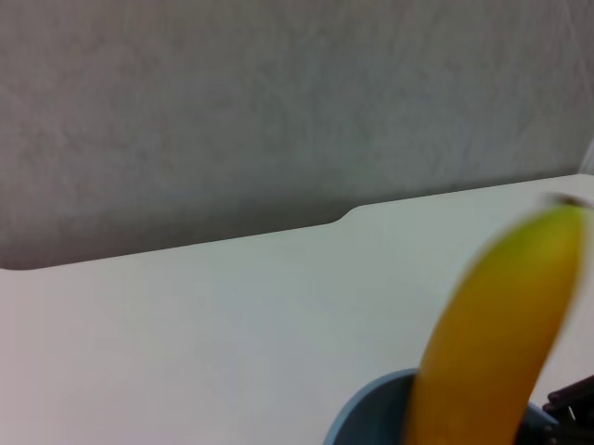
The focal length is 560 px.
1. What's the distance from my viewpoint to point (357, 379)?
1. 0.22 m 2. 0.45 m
2
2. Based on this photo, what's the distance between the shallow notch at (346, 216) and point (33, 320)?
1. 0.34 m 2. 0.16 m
1
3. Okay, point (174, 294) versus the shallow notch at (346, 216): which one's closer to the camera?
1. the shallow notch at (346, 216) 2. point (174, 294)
2
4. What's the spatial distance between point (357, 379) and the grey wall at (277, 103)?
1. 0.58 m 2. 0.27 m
2
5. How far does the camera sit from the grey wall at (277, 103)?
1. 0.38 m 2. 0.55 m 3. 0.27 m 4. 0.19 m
2
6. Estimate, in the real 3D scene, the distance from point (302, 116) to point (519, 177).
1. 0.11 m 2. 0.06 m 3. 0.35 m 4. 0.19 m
3
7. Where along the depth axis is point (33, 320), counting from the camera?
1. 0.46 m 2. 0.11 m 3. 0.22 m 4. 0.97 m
1
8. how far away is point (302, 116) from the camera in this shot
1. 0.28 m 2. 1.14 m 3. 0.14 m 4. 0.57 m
4
